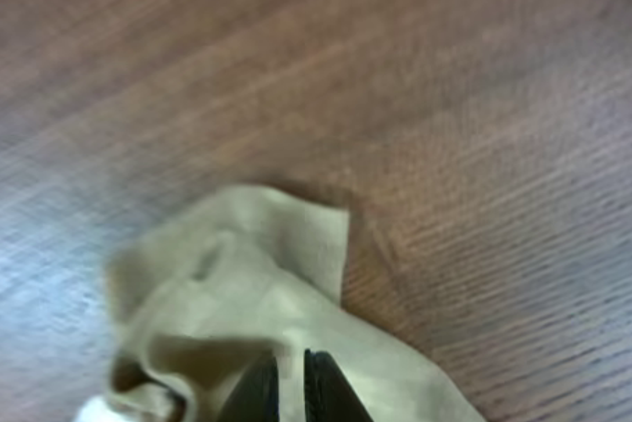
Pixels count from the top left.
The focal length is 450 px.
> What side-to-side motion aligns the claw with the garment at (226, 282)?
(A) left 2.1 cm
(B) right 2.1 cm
A
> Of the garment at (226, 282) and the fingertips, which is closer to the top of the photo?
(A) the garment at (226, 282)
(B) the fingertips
A
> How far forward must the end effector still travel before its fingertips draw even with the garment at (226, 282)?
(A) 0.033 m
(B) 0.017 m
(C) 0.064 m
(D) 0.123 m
A
